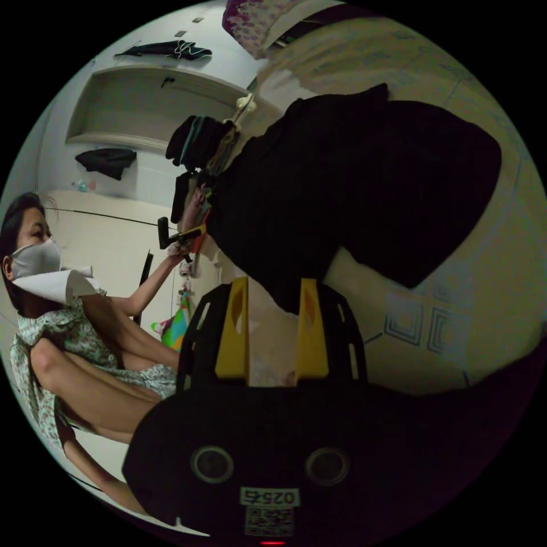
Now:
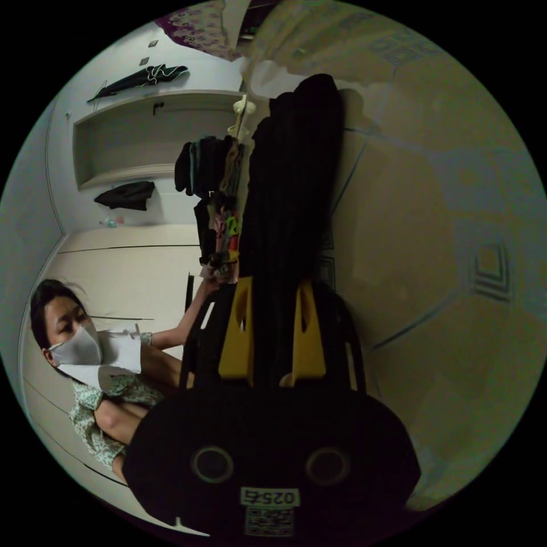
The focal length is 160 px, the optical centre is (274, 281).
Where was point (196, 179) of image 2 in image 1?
[188, 151]
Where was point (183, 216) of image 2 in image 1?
[152, 196]
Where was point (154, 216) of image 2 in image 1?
[126, 188]
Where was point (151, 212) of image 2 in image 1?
[124, 183]
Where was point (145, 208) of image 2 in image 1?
[119, 178]
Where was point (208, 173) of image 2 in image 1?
[201, 148]
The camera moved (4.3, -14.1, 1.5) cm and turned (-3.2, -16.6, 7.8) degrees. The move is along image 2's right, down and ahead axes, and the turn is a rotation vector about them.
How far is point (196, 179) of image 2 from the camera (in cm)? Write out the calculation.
Same point in image 1: (188, 151)
Lens distortion: too large to triangulate
Depth: about 67.4 cm
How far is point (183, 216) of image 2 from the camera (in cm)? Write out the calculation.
Same point in image 1: (152, 196)
Lens distortion: too large to triangulate
Depth: about 194.5 cm
